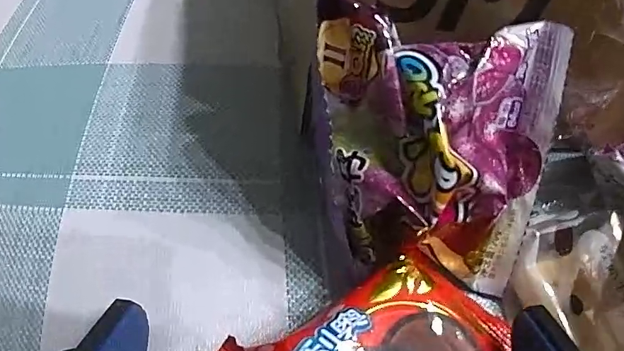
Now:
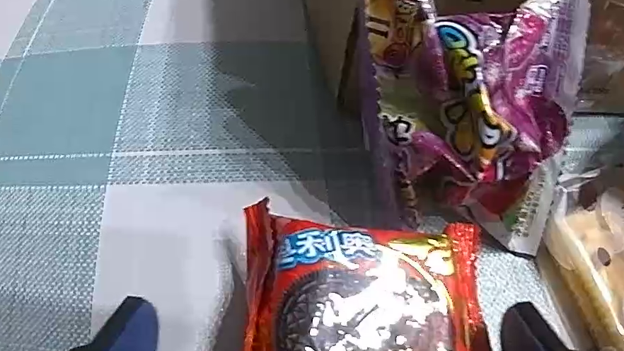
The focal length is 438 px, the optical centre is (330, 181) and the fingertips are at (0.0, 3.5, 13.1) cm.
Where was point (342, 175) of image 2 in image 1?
[299, 209]
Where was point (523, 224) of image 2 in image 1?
[489, 264]
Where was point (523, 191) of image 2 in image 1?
[488, 232]
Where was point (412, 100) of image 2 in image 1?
[368, 134]
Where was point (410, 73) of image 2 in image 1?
[366, 106]
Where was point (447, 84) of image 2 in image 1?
[405, 119]
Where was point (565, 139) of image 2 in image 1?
[539, 178]
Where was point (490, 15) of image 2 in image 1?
[460, 45]
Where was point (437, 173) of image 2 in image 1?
[392, 213]
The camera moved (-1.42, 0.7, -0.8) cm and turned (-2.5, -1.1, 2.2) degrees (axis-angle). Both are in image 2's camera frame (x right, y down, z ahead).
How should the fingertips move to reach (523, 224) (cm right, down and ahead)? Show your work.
Match in image 1: (489, 264)
Lens distortion: too large to triangulate
Depth by eye ≈ 18.4 cm
Right of the camera ≈ 8.8 cm
Down from the camera ≈ 2.0 cm
Offset = (right, down, depth) - fingertips = (8.8, 2.0, 18.4) - (0.0, 3.5, 13.1) = (8.8, -1.5, 5.3) cm
Is that point where the fingertips would close? no
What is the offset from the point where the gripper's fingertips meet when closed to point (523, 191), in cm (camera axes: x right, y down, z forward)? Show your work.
Match in image 1: (488, 232)
Lens distortion: too large to triangulate
Depth by eye ≈ 16.7 cm
Right of the camera ≈ 7.9 cm
Down from the camera ≈ 0.4 cm
Offset = (right, down, depth) - fingertips = (7.9, 0.4, 16.7) - (0.0, 3.5, 13.1) = (7.9, -3.1, 3.6) cm
Is that point where the fingertips would close? no
